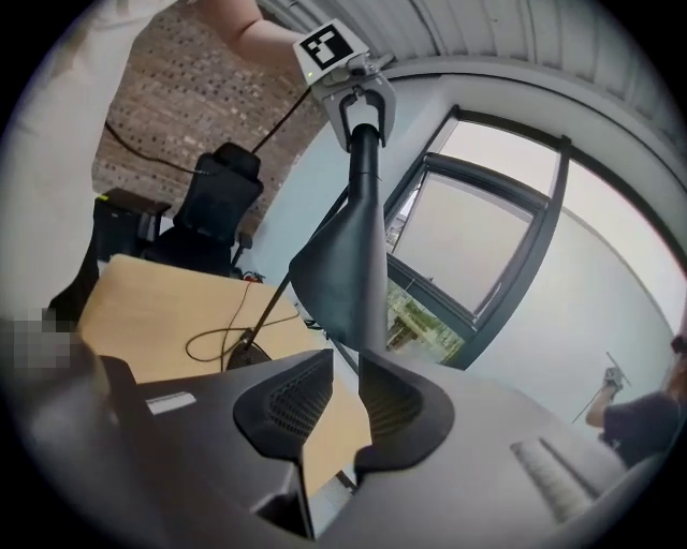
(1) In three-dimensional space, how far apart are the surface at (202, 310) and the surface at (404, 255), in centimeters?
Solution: ~126.8 cm
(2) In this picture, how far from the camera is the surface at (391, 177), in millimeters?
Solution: ~974 mm
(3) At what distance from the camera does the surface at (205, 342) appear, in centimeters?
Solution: ~27.1 cm
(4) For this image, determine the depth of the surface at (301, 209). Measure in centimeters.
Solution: ~124.7 cm
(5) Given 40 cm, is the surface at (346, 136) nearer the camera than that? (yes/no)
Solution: yes
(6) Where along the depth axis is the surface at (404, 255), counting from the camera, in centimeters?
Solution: ~125.4 cm
